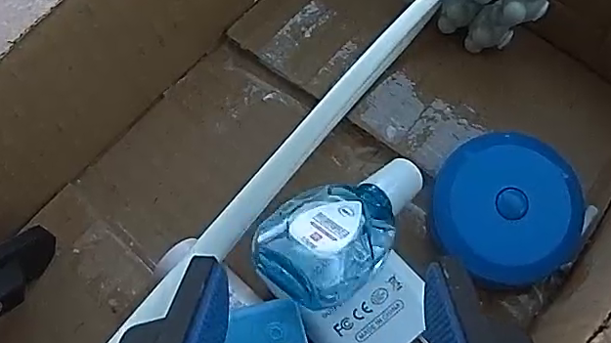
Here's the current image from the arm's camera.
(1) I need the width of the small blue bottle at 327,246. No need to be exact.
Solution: 1 inch.
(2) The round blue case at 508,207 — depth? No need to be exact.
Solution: 7 inches.
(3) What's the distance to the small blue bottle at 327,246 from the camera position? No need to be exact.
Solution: 6 inches.
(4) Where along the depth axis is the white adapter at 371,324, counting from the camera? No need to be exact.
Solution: 6 inches.
